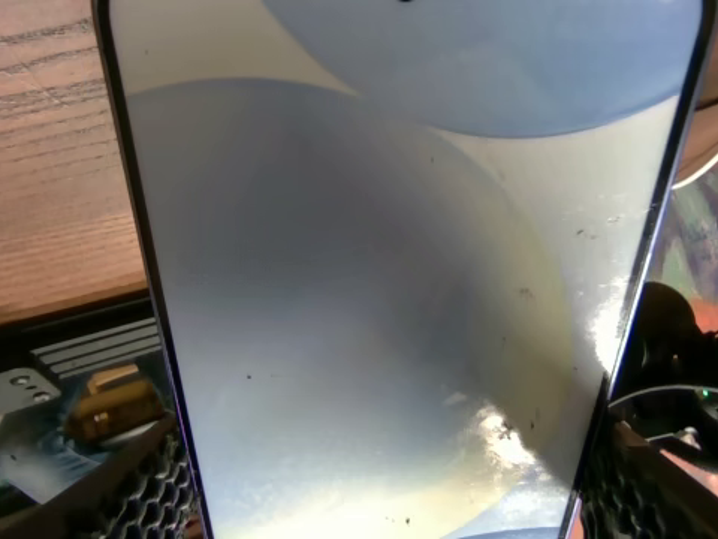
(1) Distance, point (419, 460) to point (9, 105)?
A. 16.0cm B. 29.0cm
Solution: A. 16.0cm
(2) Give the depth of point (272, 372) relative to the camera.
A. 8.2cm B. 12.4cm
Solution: A. 8.2cm
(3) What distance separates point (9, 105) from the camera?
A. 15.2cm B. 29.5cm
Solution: A. 15.2cm
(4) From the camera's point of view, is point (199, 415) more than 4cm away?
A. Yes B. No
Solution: A. Yes
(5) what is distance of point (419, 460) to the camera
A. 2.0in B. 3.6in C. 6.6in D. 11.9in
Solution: B. 3.6in
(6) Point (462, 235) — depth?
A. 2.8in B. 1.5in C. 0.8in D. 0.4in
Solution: A. 2.8in
